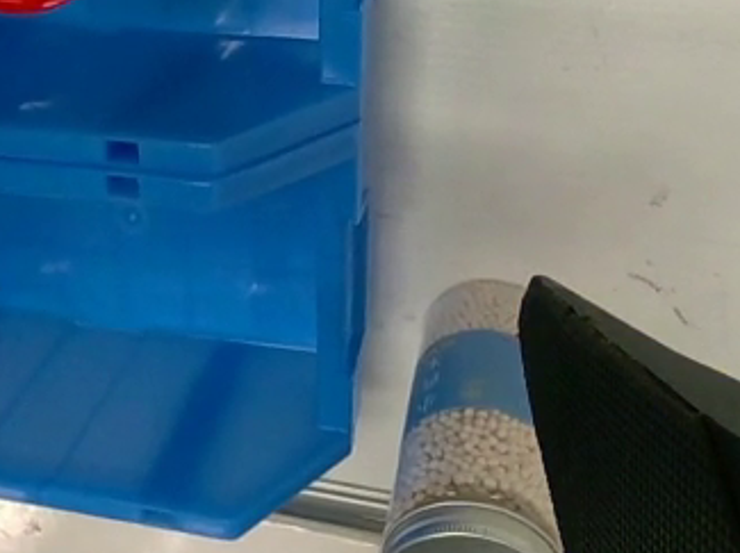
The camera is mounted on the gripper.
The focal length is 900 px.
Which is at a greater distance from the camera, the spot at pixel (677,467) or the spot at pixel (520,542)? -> the spot at pixel (520,542)
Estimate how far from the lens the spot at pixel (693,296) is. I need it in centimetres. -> 39.1 centimeters
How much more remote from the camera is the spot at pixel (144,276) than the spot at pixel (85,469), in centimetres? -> 6.2 centimeters
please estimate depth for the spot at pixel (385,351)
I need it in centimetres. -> 42.9 centimeters
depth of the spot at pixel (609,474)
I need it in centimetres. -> 11.4 centimeters
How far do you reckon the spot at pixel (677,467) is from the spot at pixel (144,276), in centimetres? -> 35.9 centimeters
